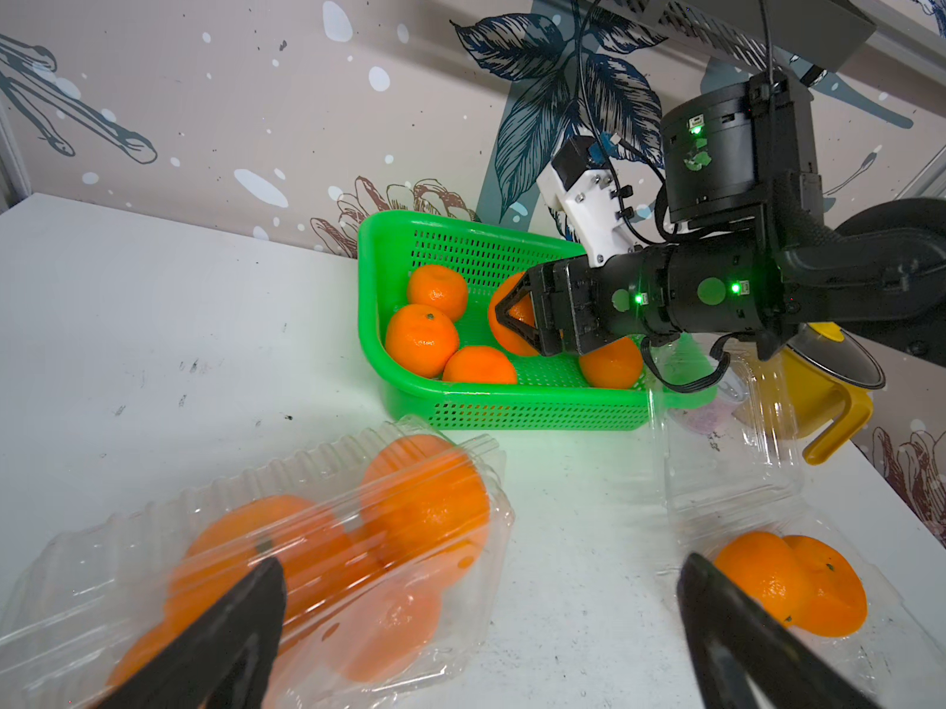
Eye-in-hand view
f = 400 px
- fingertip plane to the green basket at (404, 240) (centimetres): 41.9
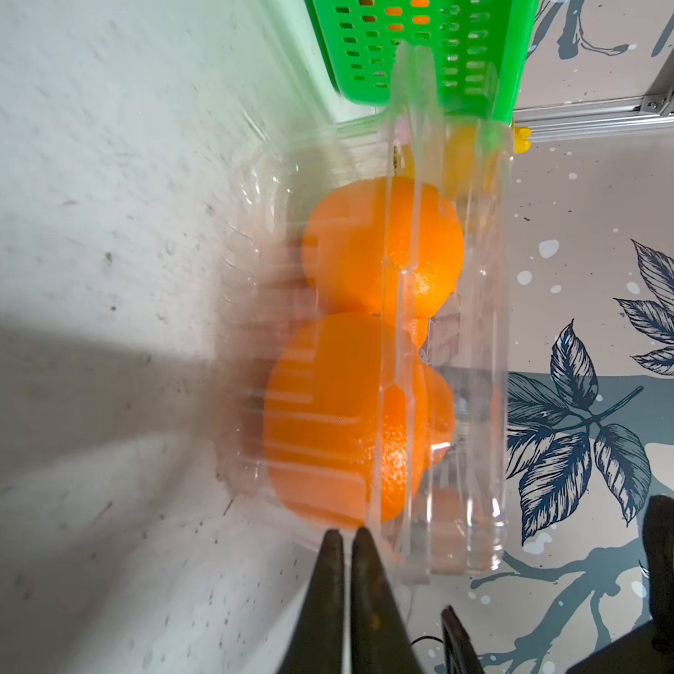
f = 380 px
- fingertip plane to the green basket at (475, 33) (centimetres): 13.2
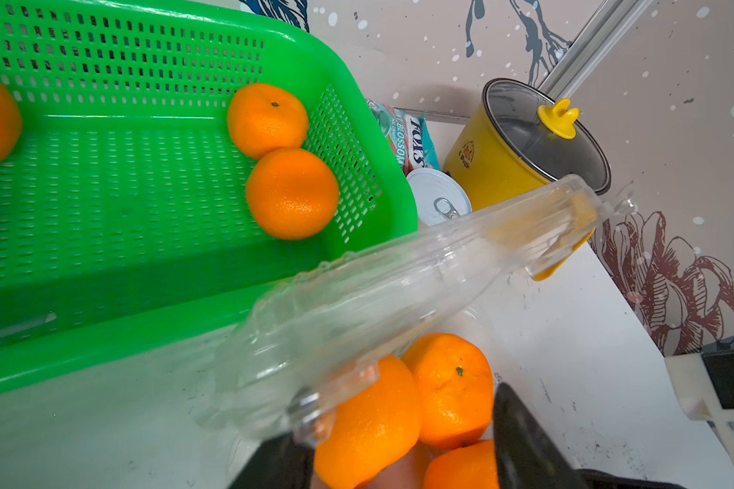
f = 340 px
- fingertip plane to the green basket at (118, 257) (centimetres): 14.1
